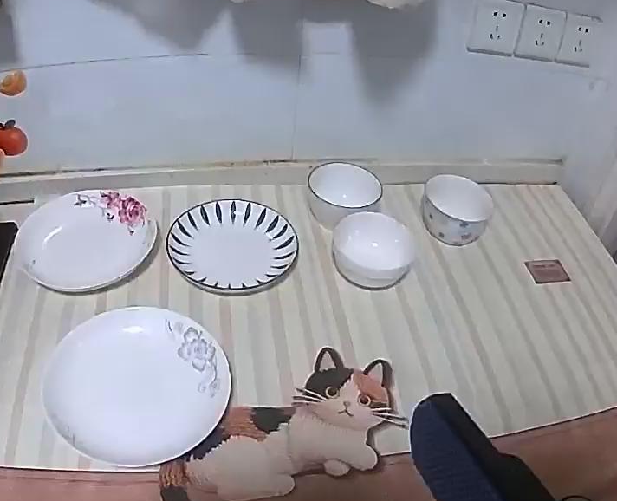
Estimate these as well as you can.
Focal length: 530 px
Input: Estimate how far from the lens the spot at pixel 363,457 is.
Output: About 22.2 inches.
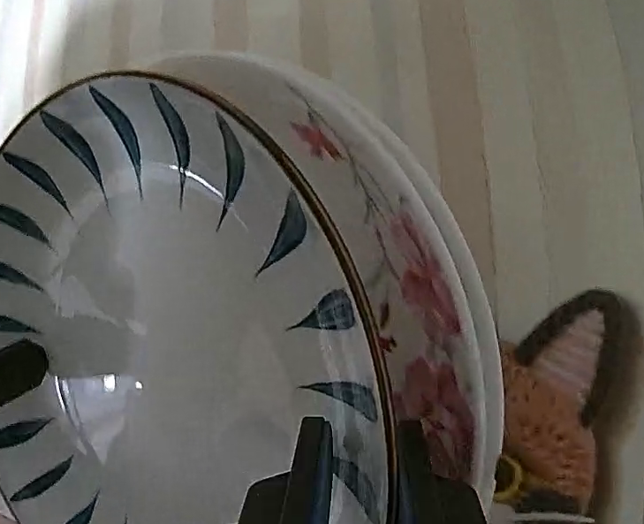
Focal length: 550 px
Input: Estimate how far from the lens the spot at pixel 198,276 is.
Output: About 5.8 inches.
